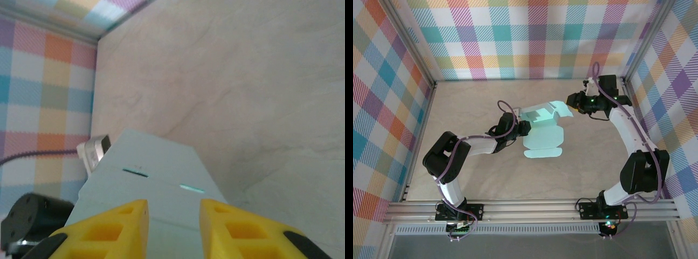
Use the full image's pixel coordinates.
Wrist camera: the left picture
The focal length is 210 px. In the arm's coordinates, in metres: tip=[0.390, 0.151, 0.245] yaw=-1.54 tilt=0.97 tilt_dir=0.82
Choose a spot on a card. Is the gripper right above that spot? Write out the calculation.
Card: pixel (156, 162)
Where the gripper would land: (313, 180)
Error right in the picture ≈ -0.100 m
Error up in the picture ≈ 0.023 m
Picture right, in the arm's axes = (cos(yaw), sin(yaw)) = (cos(-1.54), sin(-1.54)) = (0.031, -1.000)
Picture up, in the arm's axes = (-sin(yaw), cos(yaw)) = (1.000, 0.031)
Move = error right × picture right + error up × picture up = -0.100 × (0.031, -1.000) + 0.023 × (1.000, 0.031) = (0.020, 0.101) m
Target = tip + move = (0.390, 0.151) + (0.020, 0.101) = (0.410, 0.252) m
Distance to move = √(0.020² + 0.101²) = 0.103 m
Lined up (within 0.02 m)? 0.103 ≥ 0.02, so no
